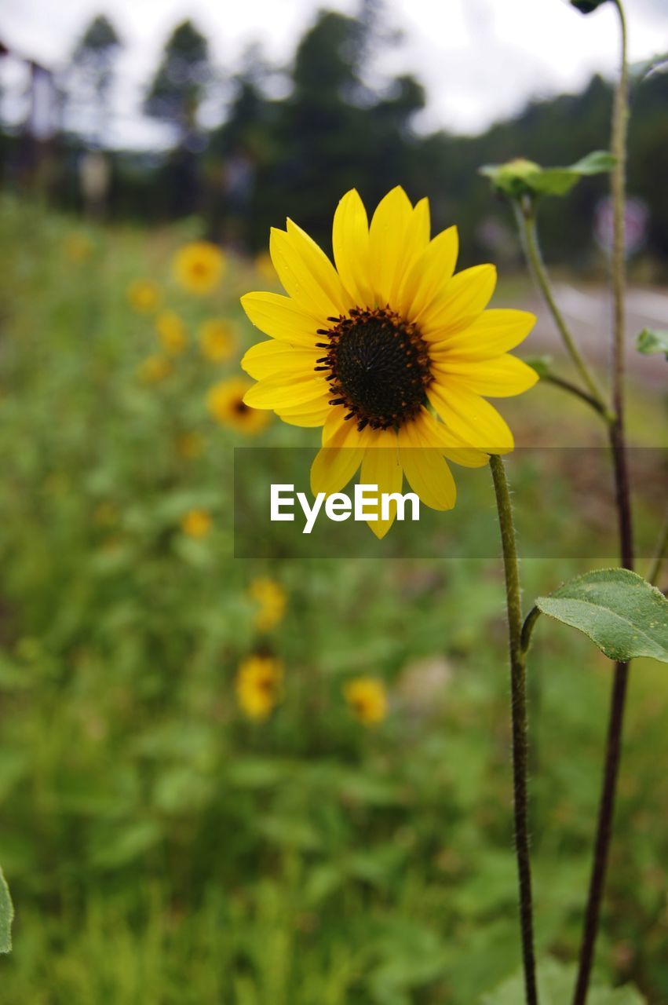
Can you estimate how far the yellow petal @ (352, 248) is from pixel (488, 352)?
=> about 3.2 centimetres
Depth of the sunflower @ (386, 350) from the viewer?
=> about 24.4 centimetres
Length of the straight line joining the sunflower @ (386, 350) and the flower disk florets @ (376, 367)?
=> about 0.4 centimetres
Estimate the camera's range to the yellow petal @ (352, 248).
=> about 22.7 centimetres
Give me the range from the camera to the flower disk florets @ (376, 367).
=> about 24.3 centimetres
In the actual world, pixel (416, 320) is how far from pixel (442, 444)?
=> about 2.5 centimetres
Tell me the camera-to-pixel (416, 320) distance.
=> about 23.8 centimetres
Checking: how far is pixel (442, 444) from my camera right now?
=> about 23.4 centimetres
